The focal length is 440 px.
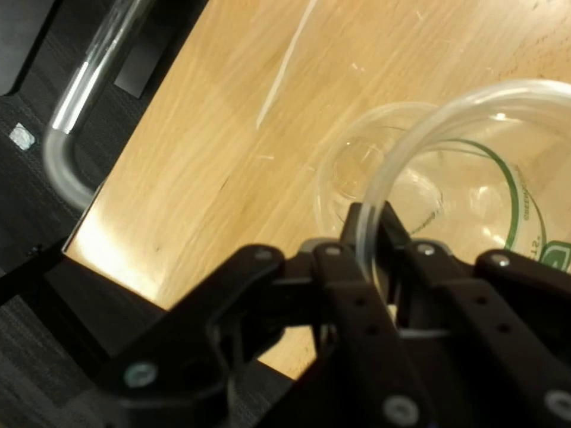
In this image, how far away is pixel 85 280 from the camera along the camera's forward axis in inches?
47.19

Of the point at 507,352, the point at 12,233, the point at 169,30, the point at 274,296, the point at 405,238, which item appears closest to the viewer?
the point at 507,352

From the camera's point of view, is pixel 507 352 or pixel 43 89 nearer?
pixel 507 352

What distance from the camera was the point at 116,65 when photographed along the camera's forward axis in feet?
1.134

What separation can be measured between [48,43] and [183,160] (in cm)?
97.2

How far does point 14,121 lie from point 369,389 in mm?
1286

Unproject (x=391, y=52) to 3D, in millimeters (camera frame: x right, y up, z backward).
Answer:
(79, 121, -324)

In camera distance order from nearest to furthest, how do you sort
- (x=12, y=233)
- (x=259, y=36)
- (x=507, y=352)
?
1. (x=507, y=352)
2. (x=259, y=36)
3. (x=12, y=233)

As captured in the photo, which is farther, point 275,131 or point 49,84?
point 49,84

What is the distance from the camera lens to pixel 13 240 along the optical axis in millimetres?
1180

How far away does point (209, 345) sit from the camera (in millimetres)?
89

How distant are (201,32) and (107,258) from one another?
185mm

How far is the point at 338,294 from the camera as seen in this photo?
99 millimetres

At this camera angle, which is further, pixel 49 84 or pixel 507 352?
pixel 49 84

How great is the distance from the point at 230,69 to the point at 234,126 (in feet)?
0.135

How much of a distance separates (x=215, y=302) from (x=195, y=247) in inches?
9.80

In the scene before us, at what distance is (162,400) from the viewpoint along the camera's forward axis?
0.263ft

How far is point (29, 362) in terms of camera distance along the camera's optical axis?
4.093ft

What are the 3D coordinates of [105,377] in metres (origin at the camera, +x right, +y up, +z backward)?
(-0.032, -0.029, -0.079)

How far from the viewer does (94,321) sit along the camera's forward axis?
3.999 feet

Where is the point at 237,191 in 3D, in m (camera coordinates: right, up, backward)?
(-0.037, 0.018, -0.338)

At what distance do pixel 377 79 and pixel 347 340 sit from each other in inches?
11.02

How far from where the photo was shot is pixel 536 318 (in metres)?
0.107
